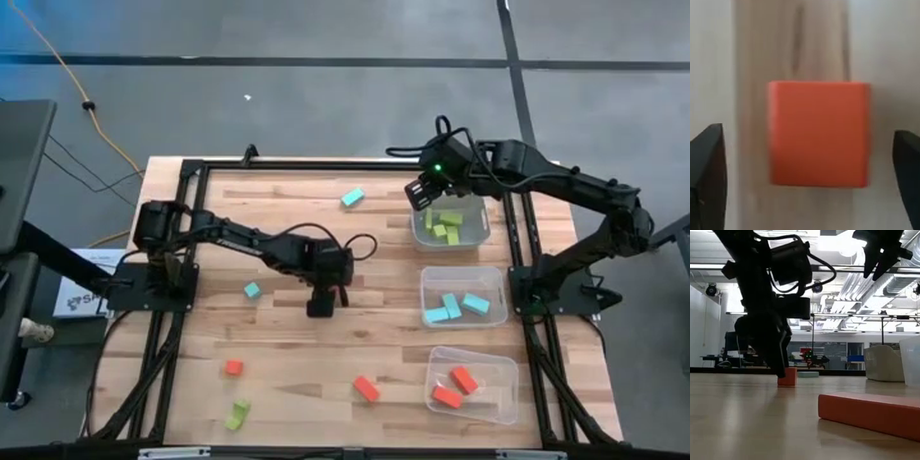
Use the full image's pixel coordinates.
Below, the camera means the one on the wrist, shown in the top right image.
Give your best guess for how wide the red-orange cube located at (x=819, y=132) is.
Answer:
1.1 in.
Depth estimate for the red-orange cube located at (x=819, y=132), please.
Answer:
3.6 in.
